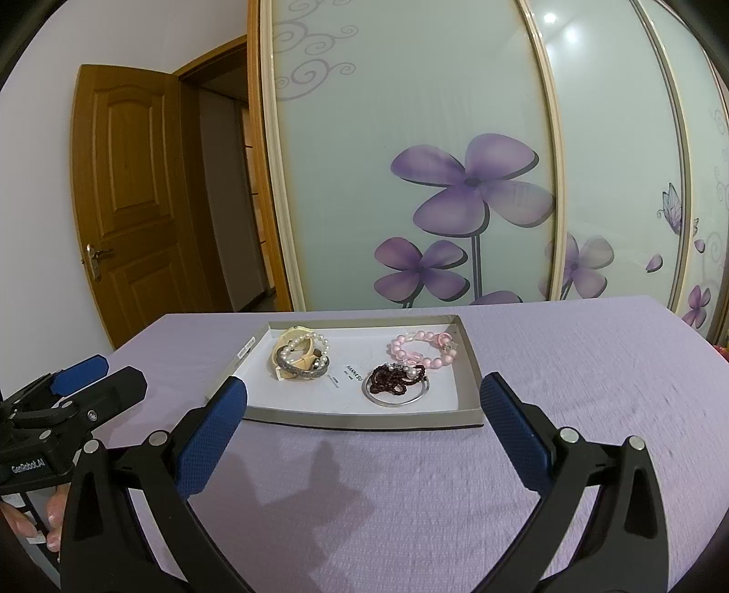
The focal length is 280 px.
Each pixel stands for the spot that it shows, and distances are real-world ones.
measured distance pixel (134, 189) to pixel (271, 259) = 1.053 m
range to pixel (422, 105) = 0.613 m
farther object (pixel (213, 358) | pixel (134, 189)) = pixel (134, 189)
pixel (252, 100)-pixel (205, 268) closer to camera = pixel (252, 100)
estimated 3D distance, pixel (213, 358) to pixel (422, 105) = 0.758 m
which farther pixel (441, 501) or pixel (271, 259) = pixel (271, 259)
